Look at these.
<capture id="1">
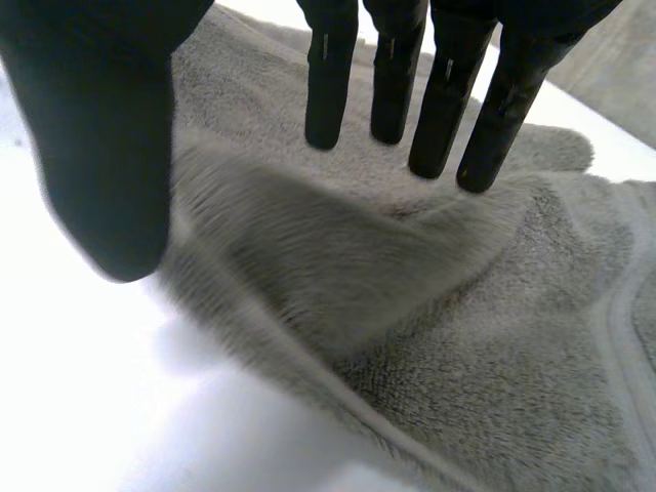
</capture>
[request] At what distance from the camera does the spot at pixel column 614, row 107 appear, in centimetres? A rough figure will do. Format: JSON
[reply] {"result_cm": 56}
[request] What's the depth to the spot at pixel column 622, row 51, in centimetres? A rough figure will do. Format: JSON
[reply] {"result_cm": 54}
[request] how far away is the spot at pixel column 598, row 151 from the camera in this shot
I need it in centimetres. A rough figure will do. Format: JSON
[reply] {"result_cm": 47}
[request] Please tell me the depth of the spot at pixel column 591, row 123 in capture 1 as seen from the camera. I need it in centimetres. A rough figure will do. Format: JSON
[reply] {"result_cm": 54}
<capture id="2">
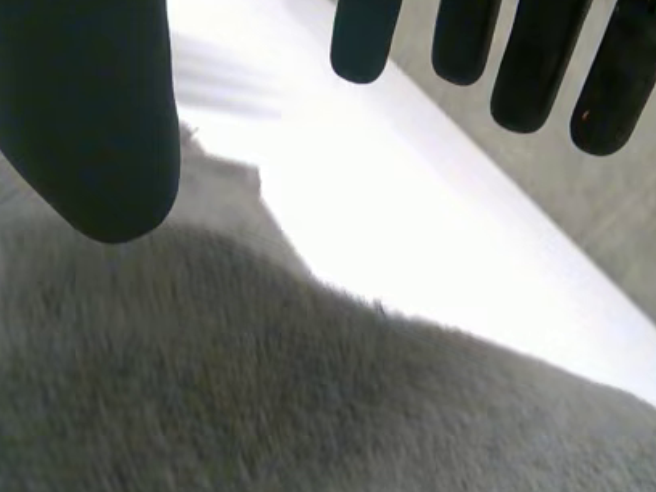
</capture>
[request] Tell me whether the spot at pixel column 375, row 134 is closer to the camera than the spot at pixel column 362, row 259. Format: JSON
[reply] {"result": false}
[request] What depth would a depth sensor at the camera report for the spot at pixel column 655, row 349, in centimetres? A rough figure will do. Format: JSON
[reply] {"result_cm": 55}
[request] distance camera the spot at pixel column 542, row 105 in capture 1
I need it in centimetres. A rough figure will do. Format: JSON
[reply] {"result_cm": 53}
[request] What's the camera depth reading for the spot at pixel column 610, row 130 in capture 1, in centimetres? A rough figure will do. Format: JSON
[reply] {"result_cm": 54}
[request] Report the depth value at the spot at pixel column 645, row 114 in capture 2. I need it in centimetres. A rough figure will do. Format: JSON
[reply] {"result_cm": 60}
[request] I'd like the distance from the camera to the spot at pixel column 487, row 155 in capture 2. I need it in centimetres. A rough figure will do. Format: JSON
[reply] {"result_cm": 72}
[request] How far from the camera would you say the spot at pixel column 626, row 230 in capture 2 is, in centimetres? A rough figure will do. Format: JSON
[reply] {"result_cm": 62}
